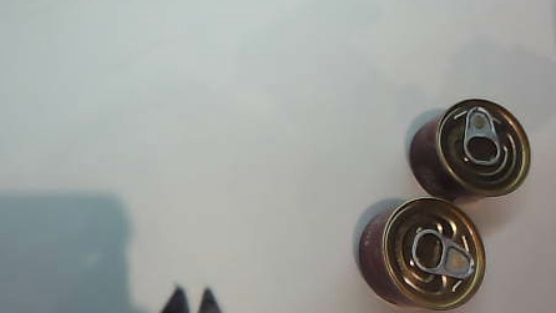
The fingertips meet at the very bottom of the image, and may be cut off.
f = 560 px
Does the end effector need a leftward or rightward shift to align with the can seen at column 420, row 248?
right

how much further does the gripper need to advance to be level with the can seen at column 420, row 248
14.4 centimeters

